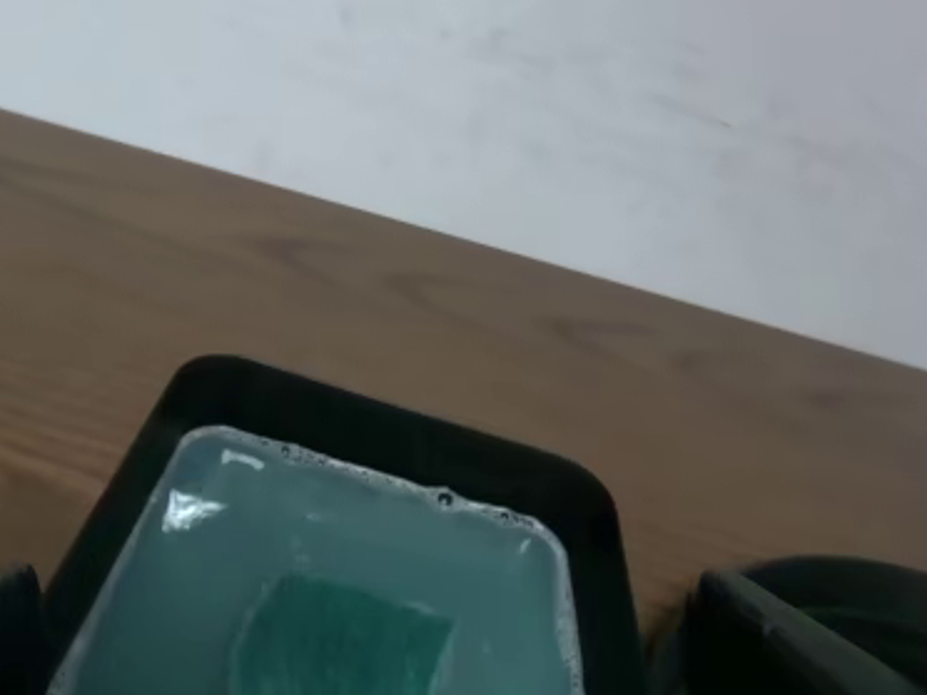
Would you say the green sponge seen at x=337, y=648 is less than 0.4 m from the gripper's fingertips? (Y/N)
Y
